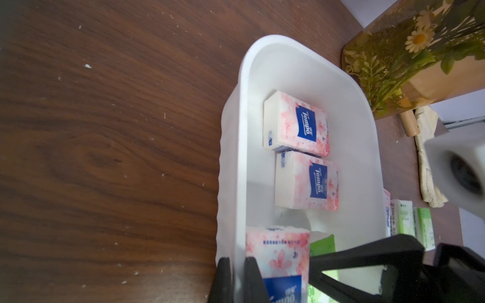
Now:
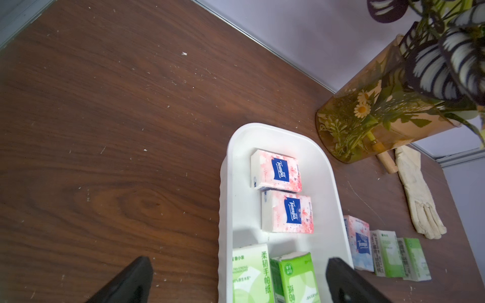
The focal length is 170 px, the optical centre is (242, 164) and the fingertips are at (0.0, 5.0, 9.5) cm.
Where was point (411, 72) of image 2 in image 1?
out of view
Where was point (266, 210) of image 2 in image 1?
[283, 179]
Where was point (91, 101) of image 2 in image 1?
out of view
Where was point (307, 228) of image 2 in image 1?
[332, 204]
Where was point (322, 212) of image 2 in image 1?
[351, 185]
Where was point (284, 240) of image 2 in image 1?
[300, 217]
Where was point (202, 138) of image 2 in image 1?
[189, 61]
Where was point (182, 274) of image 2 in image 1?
[163, 263]
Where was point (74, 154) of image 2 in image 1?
out of view
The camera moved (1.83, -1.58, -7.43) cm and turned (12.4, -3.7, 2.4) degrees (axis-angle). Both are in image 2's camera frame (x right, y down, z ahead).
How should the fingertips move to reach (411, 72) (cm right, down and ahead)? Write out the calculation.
Match in image 1: out of view, so can't triangulate
Estimated depth: about 19.2 cm
Right of the camera: about 19.0 cm
Down from the camera: about -9.8 cm
Offset = (right, down, depth) - fingertips = (19.0, -9.8, 19.2) - (0.0, 5.0, 9.5) = (19.0, -14.8, 9.7) cm
Between the fingers? no
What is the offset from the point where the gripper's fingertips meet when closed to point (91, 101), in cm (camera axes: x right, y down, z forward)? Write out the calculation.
Match in image 1: out of view, so can't triangulate
Estimated depth: about 20.5 cm
Right of the camera: about -18.3 cm
Down from the camera: about -7.2 cm
Offset = (right, down, depth) - fingertips = (-18.3, -7.2, 20.5) - (0.0, 5.0, 9.5) = (-18.3, -12.2, 11.0) cm
Between the fingers? no
